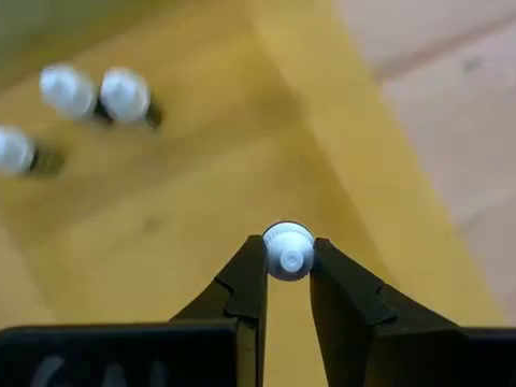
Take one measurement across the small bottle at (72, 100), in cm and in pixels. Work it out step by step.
Actual span: about 1.9 cm
Edge pixels: (64, 114), (88, 77)
Span in pixels = sqrt((88 - 64)^2 + (114 - 77)^2) = 44 px
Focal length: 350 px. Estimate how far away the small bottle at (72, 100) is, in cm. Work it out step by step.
Depth = focal length * actual span / span in pixels = 350 * 1.9 / 44 = 15.1 cm
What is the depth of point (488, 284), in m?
0.19
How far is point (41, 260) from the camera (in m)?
0.18
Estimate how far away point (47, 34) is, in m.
0.18
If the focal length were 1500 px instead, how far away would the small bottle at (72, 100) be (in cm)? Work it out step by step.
Depth = focal length * actual span / span in pixels = 1500 * 1.9 / 44 = 64.8 cm
